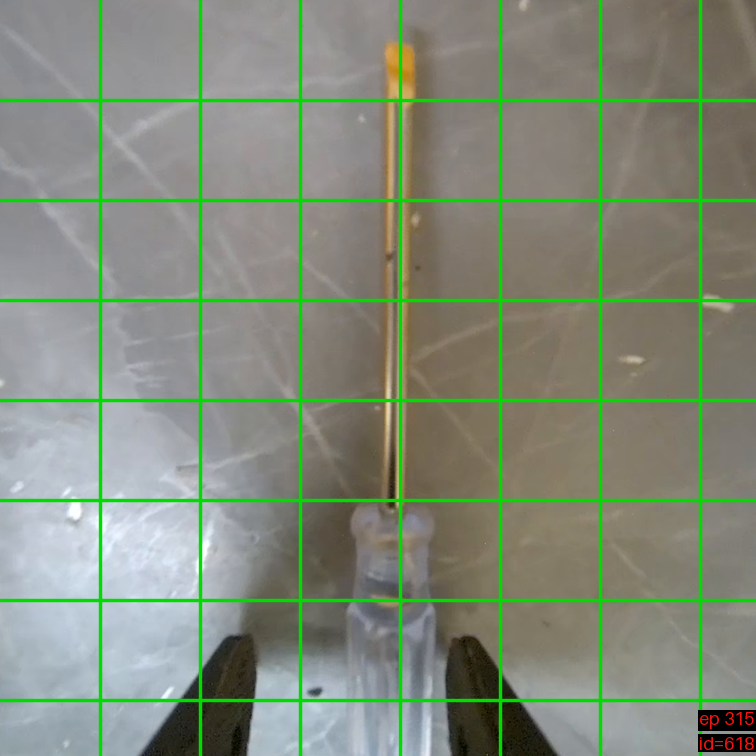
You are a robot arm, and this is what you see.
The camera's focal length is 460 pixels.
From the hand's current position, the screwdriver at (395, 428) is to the right.
